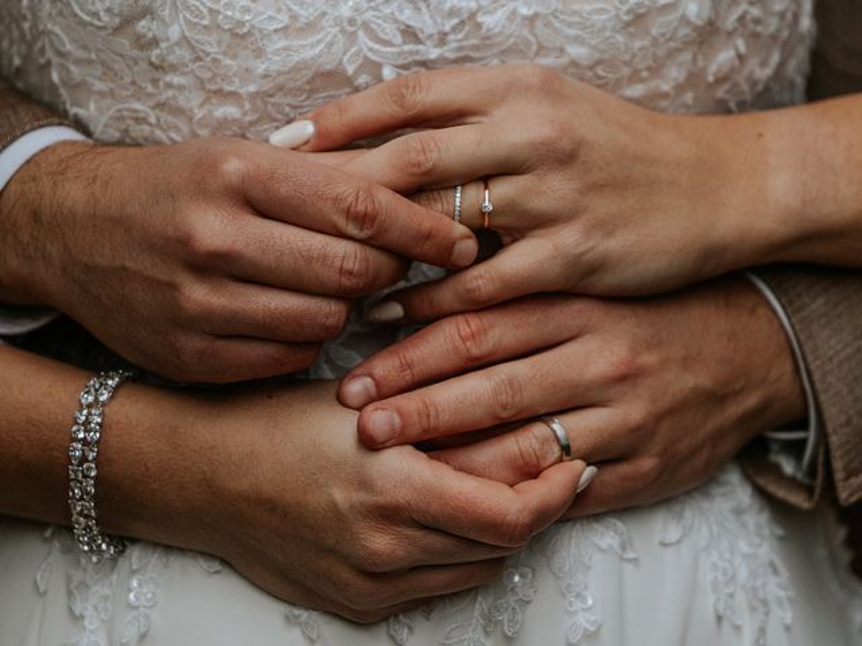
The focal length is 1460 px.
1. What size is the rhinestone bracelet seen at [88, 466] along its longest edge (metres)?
0.065 m
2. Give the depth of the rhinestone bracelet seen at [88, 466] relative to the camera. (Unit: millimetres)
533 mm
